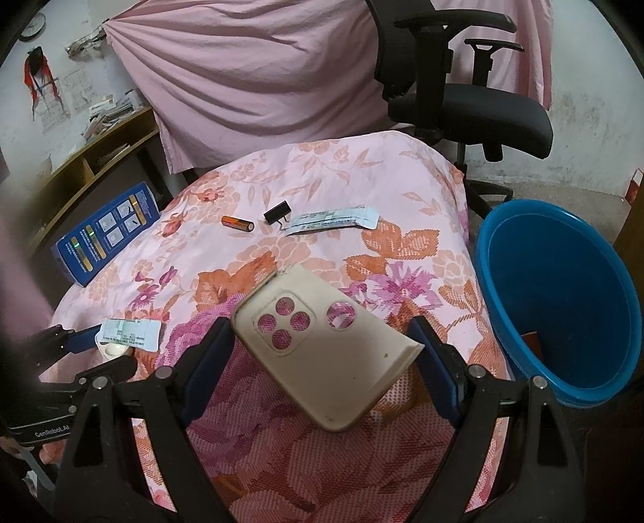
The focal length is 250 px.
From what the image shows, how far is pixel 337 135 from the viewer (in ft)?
3.05

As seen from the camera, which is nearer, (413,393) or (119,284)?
(413,393)

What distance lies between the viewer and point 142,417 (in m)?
0.05

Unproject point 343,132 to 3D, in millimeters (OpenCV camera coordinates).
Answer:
(105, -502, 917)

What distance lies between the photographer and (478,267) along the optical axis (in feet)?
0.60

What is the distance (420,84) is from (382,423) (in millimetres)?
510

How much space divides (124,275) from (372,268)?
0.27 metres

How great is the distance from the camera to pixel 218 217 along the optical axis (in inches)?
10.10

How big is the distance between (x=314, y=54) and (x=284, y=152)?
0.74m

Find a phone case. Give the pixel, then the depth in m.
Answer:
[322,350], 0.098 m

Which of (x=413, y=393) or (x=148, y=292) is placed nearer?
(x=413, y=393)

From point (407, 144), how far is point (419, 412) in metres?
0.26

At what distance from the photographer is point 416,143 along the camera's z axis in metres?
0.27

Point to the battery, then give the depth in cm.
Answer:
(238, 223), 22.9 cm

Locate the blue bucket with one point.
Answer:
(564, 298)

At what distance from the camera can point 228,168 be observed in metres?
0.31

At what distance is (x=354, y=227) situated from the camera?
0.593ft

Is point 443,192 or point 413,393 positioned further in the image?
point 443,192

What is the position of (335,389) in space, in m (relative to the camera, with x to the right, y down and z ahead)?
(0.007, 0.052, 0.087)

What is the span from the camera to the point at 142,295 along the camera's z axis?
185 mm
